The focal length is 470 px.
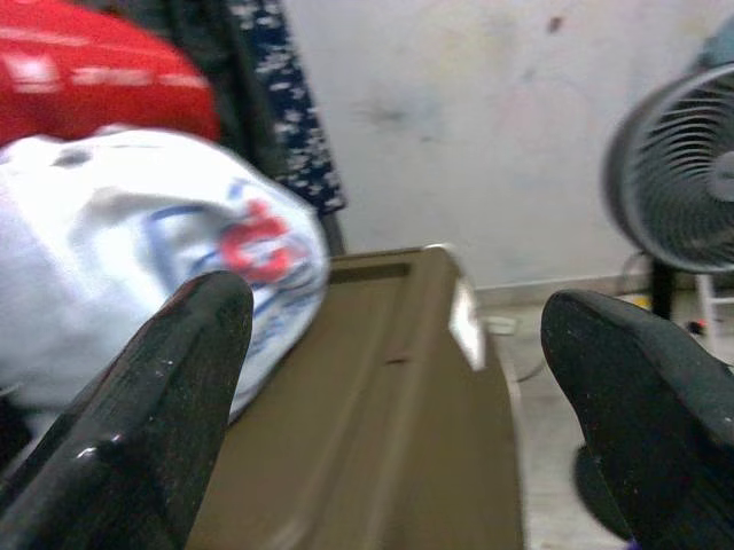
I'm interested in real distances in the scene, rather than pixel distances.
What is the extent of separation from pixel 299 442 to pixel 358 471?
5.8 cm

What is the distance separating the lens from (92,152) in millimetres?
326

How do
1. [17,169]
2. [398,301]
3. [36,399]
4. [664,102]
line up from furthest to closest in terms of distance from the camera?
1. [664,102]
2. [398,301]
3. [17,169]
4. [36,399]

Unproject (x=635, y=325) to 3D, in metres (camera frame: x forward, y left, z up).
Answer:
(0.074, -0.042, -0.008)

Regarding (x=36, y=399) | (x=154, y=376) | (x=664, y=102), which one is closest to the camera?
(x=154, y=376)

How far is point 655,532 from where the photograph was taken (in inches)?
2.63

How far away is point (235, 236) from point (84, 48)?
19.9cm

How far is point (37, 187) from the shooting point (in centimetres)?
29.2

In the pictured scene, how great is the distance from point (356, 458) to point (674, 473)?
0.218 metres

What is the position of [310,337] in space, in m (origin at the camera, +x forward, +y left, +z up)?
(0.413, 0.053, -0.056)

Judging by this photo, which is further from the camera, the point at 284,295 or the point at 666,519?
the point at 284,295

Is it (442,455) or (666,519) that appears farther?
(442,455)

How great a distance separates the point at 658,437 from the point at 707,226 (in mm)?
691

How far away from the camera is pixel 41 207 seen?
0.913 feet

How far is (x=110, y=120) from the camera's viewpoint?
385mm

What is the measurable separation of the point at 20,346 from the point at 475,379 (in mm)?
318

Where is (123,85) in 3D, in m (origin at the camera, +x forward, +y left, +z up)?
(0.390, 0.209, 0.160)

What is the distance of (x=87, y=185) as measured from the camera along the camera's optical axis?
0.953 feet

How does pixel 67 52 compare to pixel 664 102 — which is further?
pixel 664 102

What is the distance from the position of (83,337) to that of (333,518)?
6.67 inches

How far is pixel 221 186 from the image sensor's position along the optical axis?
0.342m

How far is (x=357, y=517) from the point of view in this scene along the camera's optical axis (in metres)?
0.221

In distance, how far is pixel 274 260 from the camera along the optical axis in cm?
35.9
